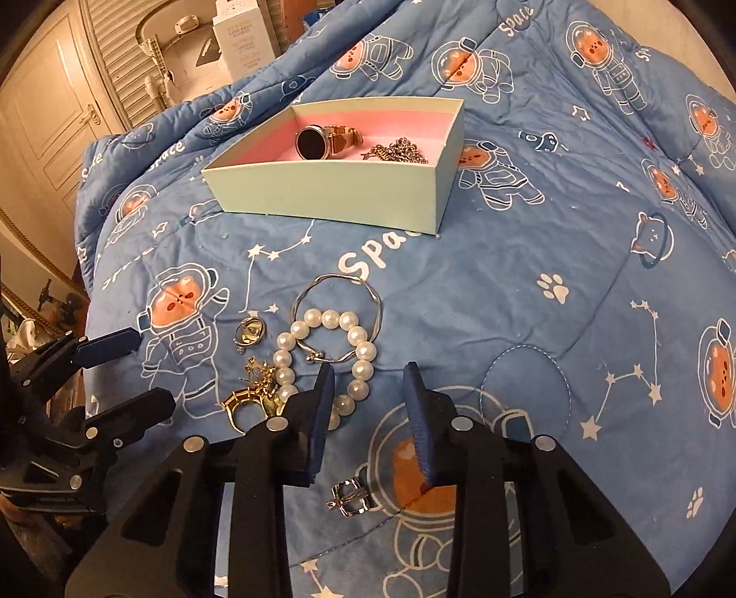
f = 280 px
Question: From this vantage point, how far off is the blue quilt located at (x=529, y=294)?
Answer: I'd estimate 13.8 cm.

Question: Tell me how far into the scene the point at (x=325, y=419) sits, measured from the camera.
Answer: It's roughly 9.0 cm from the lens.

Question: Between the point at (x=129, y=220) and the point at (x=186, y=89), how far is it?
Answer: ~117.0 cm

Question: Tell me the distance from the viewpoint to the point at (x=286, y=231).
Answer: Its depth is about 19.8 cm.

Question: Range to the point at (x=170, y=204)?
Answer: Around 25.9 cm.

